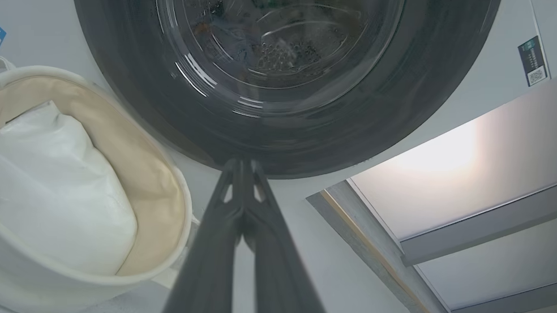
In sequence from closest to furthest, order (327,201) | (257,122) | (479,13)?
(479,13) < (257,122) < (327,201)

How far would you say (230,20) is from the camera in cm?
39.5

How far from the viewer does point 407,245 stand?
2.205 meters

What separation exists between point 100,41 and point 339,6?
0.328 metres

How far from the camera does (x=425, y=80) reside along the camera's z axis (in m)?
0.365

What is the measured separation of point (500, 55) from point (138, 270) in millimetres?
561

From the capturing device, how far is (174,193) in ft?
1.532

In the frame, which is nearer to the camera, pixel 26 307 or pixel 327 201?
pixel 26 307

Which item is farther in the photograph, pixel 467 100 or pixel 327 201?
pixel 327 201

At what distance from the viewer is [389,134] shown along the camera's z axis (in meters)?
0.406

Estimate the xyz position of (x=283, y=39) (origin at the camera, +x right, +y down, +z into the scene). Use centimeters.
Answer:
(0.7, -17.5, 40.8)

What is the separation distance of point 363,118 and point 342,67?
81 millimetres

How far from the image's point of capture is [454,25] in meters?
0.328

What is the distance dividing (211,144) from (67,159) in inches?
9.11

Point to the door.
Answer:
[115, 63]

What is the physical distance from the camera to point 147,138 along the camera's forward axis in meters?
0.455

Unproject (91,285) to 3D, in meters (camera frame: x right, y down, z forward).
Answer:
(-0.213, 0.148, 0.302)

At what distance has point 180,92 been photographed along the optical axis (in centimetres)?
39.7
